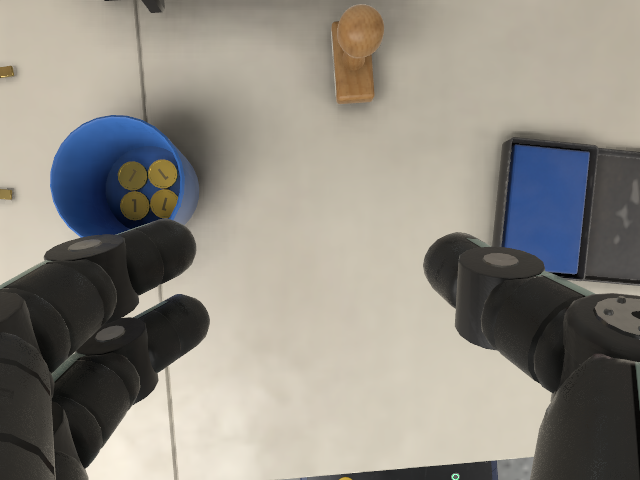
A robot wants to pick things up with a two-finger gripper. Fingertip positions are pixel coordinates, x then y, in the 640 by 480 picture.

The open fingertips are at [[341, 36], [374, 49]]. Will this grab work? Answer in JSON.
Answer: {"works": false, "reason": "too_narrow"}

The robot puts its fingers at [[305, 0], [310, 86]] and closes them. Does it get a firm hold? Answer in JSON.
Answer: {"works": false, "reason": "misses"}

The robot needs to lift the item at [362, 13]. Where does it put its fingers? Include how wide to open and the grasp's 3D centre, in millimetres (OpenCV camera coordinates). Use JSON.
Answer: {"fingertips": [[321, 34], [393, 53]], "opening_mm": 53, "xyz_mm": [27, -139, 291]}

